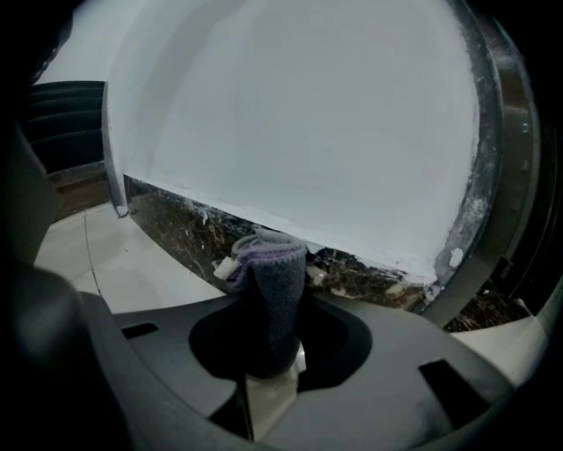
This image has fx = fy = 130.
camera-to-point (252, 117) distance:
10.4 cm
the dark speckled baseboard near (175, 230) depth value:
14.9 cm
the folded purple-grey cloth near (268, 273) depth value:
8.0 cm
